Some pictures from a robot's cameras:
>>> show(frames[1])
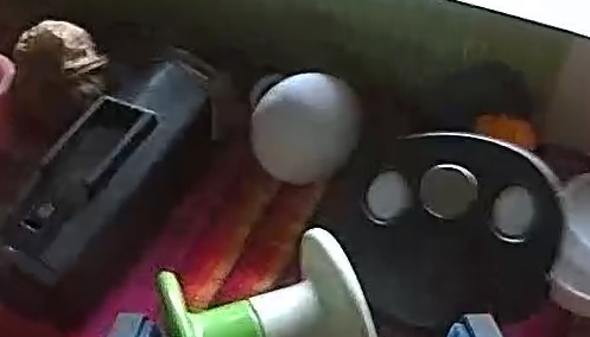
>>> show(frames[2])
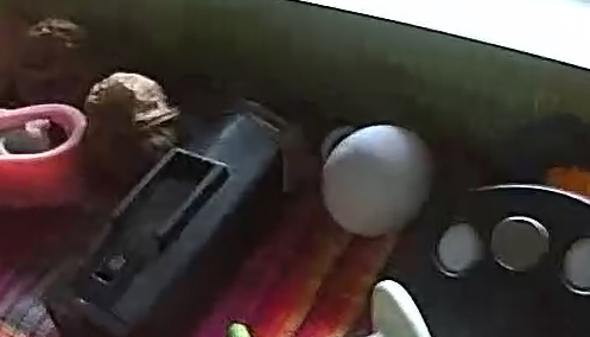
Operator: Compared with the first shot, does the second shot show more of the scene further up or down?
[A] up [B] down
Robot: A
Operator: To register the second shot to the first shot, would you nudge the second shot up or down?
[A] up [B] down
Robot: A
